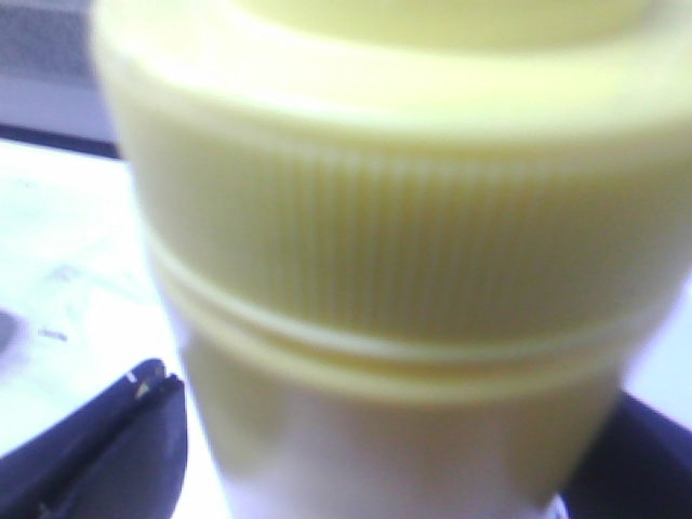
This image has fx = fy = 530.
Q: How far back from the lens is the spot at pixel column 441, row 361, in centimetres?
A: 12.8 centimetres
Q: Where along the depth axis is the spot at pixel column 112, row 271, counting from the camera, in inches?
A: 10.4 inches
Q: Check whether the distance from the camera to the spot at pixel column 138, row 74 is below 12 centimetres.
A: no
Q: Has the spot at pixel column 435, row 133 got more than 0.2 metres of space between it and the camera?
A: no
